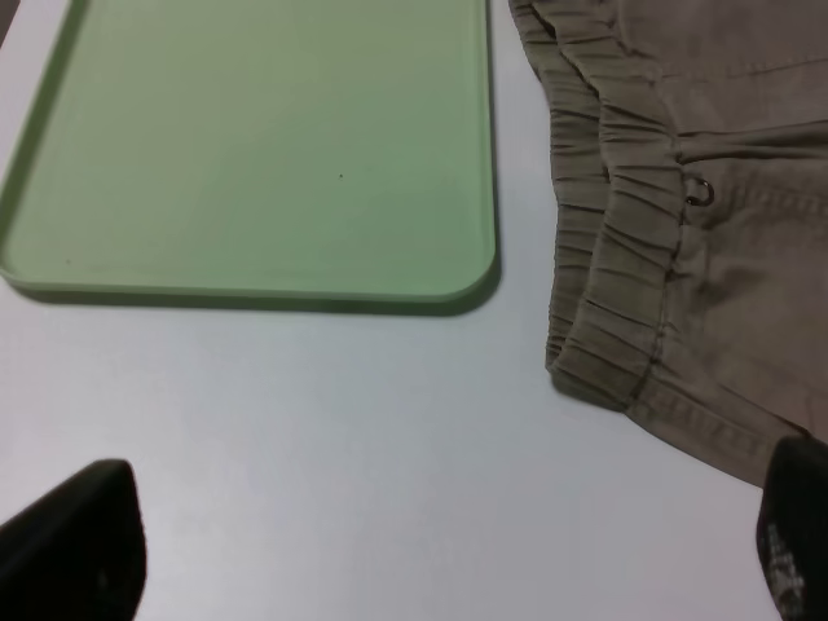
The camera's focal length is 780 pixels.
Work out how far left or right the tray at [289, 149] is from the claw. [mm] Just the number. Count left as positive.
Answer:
+76
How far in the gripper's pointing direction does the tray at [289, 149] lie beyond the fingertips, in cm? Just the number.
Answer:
34.6
